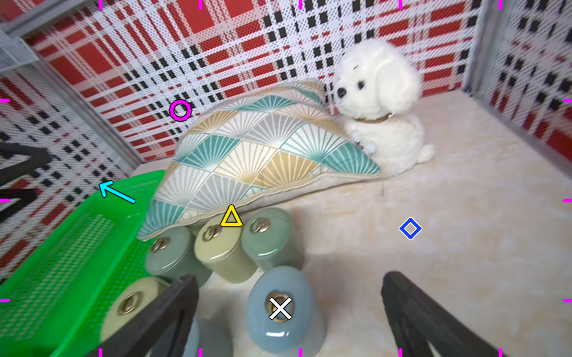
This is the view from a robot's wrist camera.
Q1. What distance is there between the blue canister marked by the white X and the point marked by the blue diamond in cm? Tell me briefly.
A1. roughly 24.4 cm

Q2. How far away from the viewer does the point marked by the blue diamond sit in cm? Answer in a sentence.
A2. It's 32.6 cm away.

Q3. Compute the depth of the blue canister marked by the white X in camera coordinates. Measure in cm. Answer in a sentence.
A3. I'd say 21.0 cm.

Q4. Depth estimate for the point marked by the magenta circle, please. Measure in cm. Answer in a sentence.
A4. The point marked by the magenta circle sits about 70.7 cm away.

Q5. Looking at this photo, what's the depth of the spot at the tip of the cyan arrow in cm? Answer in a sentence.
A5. It's about 73.4 cm away.

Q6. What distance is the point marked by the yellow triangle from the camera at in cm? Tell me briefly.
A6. Estimated at 33.4 cm.

